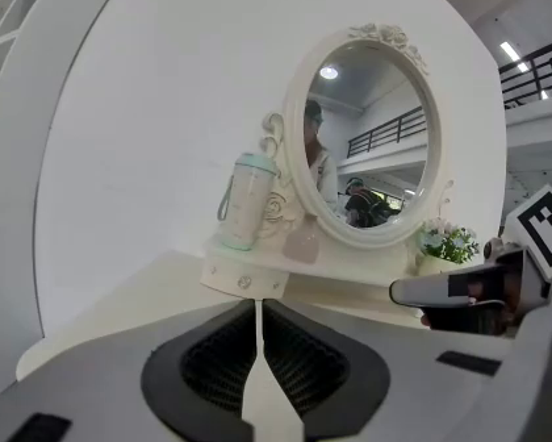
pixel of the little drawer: (245,282)
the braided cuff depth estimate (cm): braided cuff not found
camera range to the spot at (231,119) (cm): 47
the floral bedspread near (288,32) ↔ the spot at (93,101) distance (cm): no floral bedspread visible
